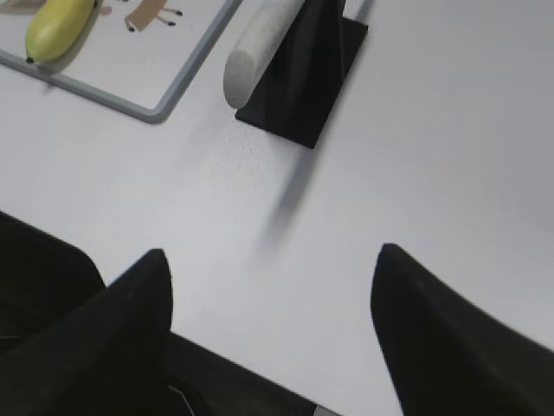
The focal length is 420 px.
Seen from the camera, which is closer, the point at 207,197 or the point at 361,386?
the point at 361,386

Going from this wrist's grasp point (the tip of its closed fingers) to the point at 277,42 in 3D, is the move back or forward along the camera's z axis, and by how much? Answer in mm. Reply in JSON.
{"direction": "forward", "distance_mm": 122}

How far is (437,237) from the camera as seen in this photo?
13.69 inches

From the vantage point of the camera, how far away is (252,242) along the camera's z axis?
33.9 cm

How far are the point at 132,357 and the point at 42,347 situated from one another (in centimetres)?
2.2

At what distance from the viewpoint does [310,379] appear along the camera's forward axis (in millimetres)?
300

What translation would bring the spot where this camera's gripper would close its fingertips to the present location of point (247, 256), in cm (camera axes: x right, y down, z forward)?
(-2.4, 2.5, 21.3)

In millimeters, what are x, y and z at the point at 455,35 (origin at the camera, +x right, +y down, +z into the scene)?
(181, -160, 437)

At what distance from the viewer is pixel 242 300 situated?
0.320m

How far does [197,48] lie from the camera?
0.408 m

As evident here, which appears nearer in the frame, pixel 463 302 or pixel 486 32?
pixel 463 302

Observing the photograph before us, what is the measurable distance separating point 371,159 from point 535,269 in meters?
0.156

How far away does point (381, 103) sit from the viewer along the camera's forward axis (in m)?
0.400

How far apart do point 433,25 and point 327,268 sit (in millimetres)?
282

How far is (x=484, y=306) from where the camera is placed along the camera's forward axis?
0.327 meters

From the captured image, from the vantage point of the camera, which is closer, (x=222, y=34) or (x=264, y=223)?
(x=264, y=223)

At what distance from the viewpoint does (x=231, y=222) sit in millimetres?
345

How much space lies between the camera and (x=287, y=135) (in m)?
0.377

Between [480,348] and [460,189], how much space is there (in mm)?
321

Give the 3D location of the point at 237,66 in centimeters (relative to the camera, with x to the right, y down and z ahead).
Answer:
(-2.2, -6.6, 22.4)

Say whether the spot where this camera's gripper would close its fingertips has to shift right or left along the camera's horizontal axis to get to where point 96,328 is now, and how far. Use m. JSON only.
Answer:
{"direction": "left", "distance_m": 0.033}

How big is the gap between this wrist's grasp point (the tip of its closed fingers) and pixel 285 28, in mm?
175

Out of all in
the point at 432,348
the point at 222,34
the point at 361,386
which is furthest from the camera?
the point at 222,34

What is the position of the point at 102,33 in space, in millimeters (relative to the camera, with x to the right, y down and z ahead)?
(-168, -151, 408)

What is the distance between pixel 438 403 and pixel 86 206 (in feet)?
1.060

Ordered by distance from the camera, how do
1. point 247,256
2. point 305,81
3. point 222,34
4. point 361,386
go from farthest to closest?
point 222,34 → point 305,81 → point 247,256 → point 361,386

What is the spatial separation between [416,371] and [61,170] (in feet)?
1.122
